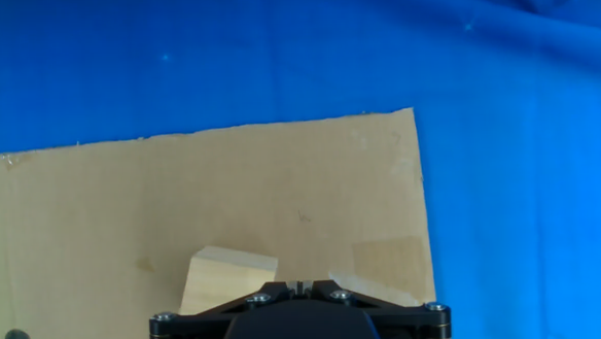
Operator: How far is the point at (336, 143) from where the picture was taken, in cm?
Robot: It's about 39.6 centimetres away.
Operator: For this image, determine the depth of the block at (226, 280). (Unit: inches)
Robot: Roughly 13.0 inches from the viewpoint.
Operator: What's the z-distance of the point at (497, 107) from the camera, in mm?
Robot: 401 millimetres or so.
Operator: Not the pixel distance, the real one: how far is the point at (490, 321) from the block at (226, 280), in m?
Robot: Around 0.229 metres, point to point.
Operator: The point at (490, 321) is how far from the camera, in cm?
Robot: Maybe 39.6 centimetres.
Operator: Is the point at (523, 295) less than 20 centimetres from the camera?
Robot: no
